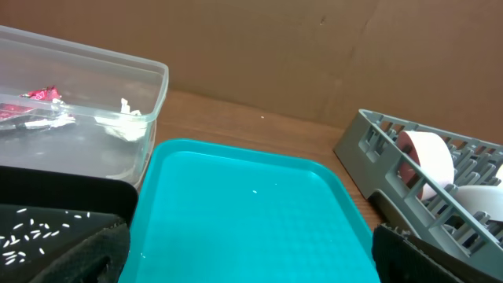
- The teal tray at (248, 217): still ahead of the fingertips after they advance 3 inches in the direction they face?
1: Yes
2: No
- 1
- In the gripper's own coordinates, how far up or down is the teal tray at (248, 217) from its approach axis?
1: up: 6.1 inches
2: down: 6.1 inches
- 2
